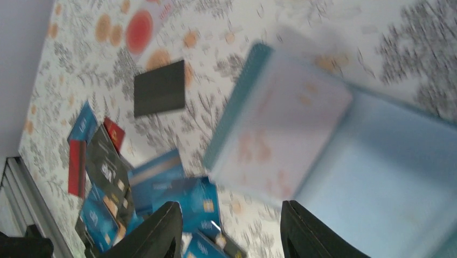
| end effector approach offset of the blue credit card located at (83, 130) (m) | 0.236 |
| hand lateral shift for the blue credit card located at (83, 130) (m; count left as positive) | 0.229 |
